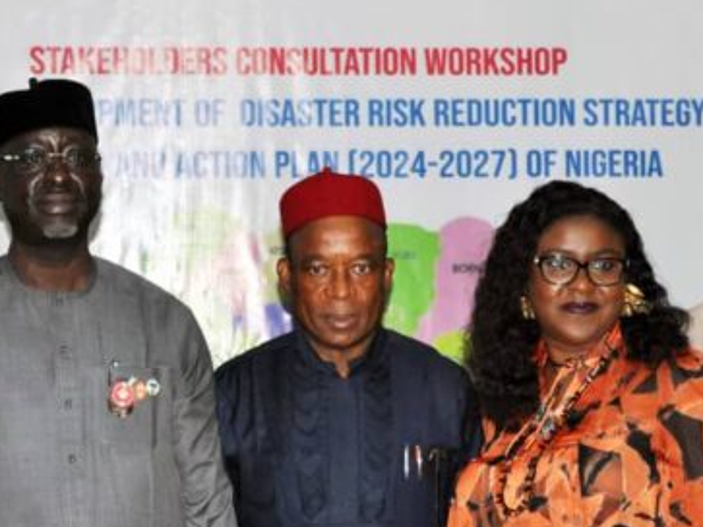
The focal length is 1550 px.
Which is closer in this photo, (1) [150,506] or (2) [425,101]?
(1) [150,506]

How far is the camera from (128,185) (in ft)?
15.9

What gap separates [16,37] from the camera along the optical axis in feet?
15.7

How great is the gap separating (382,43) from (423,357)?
153cm

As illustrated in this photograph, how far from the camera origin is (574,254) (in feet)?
10.5

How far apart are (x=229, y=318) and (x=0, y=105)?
1.49 m

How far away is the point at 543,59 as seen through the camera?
496 cm

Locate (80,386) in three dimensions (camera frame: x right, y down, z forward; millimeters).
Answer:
(-613, 278, 3463)

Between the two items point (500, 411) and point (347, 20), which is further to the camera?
point (347, 20)

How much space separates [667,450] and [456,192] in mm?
2021

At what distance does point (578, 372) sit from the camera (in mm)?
3193

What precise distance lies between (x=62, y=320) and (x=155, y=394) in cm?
27

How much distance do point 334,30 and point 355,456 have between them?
181 centimetres

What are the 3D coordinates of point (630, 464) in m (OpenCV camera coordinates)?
(0.54, 0.39, 3.01)

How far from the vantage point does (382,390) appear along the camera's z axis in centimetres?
357

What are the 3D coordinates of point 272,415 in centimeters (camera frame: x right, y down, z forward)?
(-18, 35, 358)

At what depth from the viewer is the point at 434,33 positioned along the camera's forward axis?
4.93 meters

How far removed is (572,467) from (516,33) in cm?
221

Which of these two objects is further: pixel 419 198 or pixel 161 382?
pixel 419 198

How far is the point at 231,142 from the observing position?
191 inches

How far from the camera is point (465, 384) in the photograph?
3622 mm
